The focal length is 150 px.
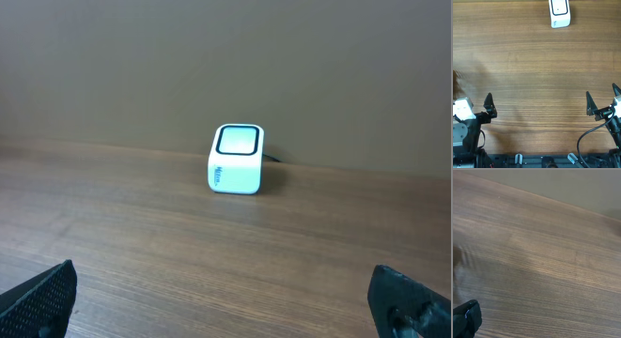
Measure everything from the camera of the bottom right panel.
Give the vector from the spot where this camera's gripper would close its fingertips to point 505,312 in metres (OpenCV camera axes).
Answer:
(-0.058, 0.057, 0.147)

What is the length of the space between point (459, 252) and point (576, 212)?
41.3cm

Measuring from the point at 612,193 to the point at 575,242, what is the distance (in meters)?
0.291

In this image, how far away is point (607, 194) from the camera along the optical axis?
544 millimetres

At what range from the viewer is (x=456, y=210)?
1.342ft

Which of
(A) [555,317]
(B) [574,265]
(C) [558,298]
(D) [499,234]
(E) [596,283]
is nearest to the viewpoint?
(A) [555,317]

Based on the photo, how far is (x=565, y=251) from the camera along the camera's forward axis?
376 mm

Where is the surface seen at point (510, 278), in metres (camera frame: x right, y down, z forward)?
(-0.048, 0.046, 0.289)

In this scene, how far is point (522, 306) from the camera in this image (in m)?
0.253

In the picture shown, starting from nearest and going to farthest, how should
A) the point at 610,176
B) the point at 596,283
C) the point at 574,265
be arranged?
1. the point at 596,283
2. the point at 574,265
3. the point at 610,176

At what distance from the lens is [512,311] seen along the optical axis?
0.804 ft

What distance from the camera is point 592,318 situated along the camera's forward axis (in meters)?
0.259

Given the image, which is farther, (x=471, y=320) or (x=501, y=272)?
(x=501, y=272)

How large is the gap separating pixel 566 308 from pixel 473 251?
0.214 metres

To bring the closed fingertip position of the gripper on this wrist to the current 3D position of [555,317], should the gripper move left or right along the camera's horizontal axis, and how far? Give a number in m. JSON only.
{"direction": "right", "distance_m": 0.022}

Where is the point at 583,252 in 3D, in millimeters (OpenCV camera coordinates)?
(121, -3, 387)

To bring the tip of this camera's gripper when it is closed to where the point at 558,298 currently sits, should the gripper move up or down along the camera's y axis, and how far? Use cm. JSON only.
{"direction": "down", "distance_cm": 4.8}

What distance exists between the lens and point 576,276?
0.323 metres

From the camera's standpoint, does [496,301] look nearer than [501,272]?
Yes

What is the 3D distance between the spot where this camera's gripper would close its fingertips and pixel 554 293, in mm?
193

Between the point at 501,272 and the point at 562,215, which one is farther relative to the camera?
the point at 562,215

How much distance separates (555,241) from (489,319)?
243 millimetres

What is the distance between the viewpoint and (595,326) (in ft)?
0.815

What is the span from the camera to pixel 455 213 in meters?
0.399

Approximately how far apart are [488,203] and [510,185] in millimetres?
172

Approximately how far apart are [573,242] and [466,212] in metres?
0.292

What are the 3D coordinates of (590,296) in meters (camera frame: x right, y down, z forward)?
(0.106, 0.085, 0.292)
